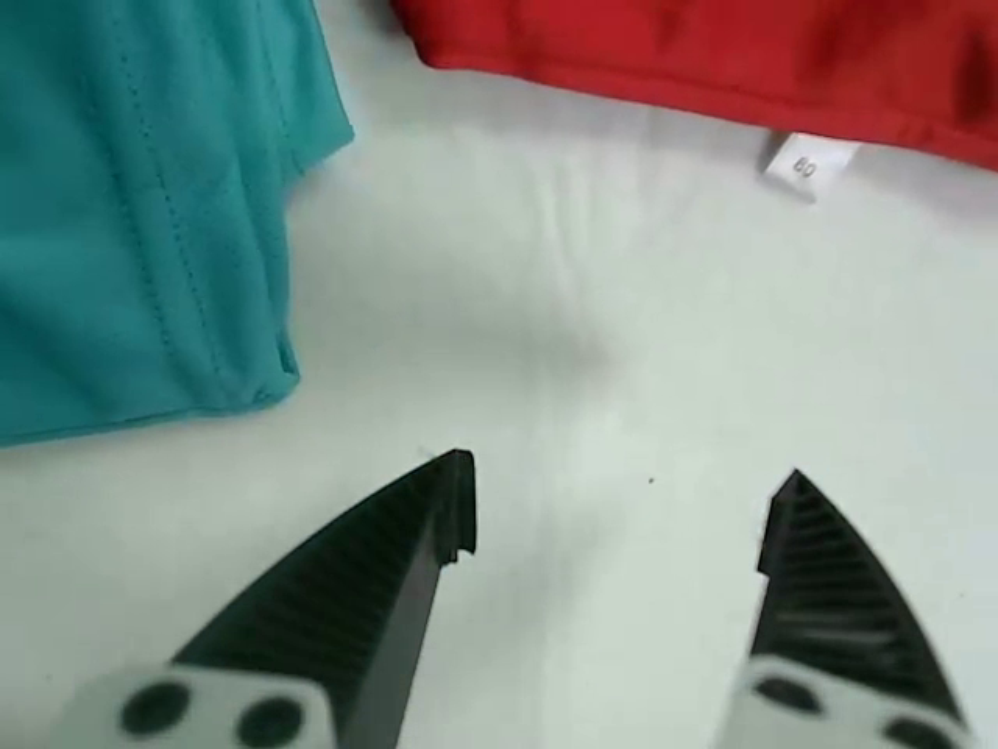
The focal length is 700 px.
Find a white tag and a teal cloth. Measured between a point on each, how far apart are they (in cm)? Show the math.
White tag: pixel (808, 163), depth: about 14.4 cm
Teal cloth: pixel (161, 124), depth: about 13.1 cm
Gap in the image plane: about 12.6 cm
Depth gap = 14.4 - 13.1 = 1.3 cm
Straight-line distance = sqrt(gap in the image plane^2 + depth gap^2) = sqrt(12.6^2 + 1.3^2) = 12.7 cm
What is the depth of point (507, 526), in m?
0.162
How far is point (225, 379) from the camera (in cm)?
14.7
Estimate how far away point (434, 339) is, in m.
0.151
